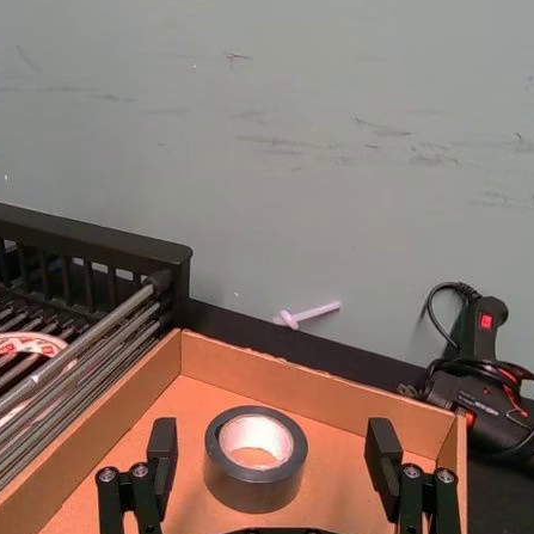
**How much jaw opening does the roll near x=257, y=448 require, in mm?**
approximately 55 mm

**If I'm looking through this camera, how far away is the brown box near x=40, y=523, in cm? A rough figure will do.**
approximately 24 cm

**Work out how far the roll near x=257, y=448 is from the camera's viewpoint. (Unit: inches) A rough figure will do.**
approximately 12 in

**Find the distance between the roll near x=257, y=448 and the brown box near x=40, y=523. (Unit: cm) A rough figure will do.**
approximately 13 cm

